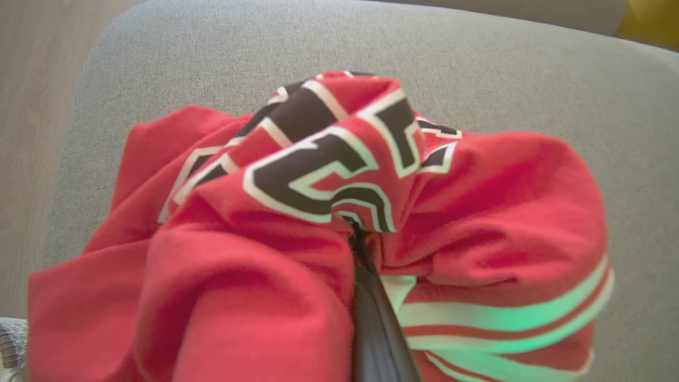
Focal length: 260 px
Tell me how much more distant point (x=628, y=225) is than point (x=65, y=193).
45 mm
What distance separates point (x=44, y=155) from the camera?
485 mm
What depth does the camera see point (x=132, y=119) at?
193 mm
